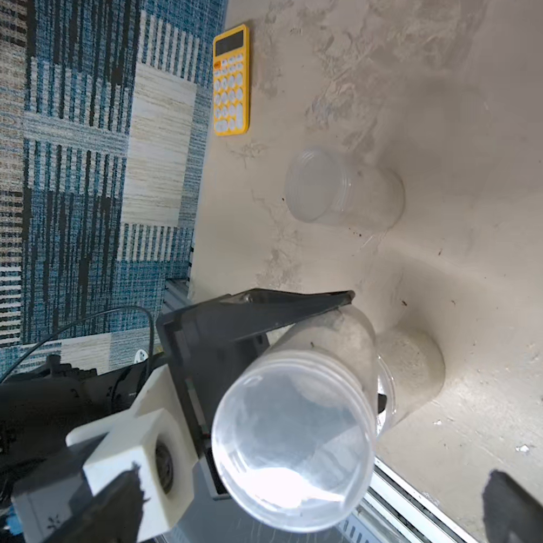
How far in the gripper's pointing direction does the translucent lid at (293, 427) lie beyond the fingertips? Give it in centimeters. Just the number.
2.3

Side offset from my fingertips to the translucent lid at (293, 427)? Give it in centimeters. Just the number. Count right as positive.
-0.7

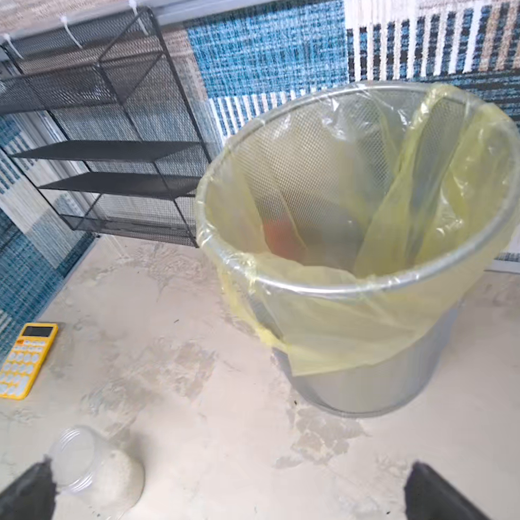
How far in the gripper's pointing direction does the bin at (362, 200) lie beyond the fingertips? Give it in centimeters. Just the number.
37.7

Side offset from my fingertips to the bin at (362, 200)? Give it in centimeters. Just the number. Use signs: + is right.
15.8

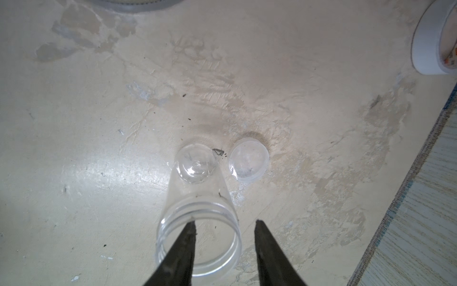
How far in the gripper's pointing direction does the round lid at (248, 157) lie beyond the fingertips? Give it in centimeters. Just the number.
11.9

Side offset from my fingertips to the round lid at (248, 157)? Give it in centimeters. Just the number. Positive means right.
2.8

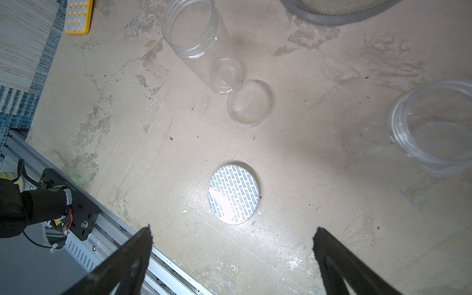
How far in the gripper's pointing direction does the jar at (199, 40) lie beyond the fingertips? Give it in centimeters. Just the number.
13.4

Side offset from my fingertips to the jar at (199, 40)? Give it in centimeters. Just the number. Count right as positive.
-3.7

